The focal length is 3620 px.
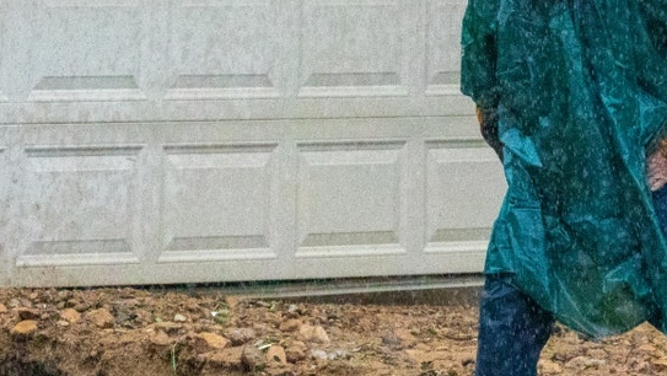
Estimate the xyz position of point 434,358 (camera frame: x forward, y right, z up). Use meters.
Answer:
(13.50, 0.38, -0.63)

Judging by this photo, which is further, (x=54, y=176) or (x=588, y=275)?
(x=54, y=176)

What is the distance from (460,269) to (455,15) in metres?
1.13

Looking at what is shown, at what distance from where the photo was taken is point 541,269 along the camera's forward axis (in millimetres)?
10062

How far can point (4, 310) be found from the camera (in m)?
14.1

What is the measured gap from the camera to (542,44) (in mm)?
10265

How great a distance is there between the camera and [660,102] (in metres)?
10.4

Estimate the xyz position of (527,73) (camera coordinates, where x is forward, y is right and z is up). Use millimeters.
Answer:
(10337, 555, 328)

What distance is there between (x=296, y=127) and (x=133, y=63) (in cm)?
80

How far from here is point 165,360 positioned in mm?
13388

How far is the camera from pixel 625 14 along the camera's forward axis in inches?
402

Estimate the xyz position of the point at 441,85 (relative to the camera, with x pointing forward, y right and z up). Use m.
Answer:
(15.79, 0.47, 0.45)

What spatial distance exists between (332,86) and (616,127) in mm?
5436

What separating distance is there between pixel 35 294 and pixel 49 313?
506 millimetres

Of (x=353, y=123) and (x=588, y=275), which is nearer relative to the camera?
(x=588, y=275)

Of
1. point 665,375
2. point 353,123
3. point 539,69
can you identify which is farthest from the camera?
point 353,123

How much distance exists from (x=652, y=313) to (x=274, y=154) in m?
5.23

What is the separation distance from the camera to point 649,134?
407 inches

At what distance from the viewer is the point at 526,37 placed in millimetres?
10289

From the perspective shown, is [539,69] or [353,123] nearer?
[539,69]

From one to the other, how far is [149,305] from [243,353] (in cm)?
130

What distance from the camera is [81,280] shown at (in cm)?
1512

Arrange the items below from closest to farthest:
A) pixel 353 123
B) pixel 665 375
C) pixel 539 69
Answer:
pixel 539 69
pixel 665 375
pixel 353 123
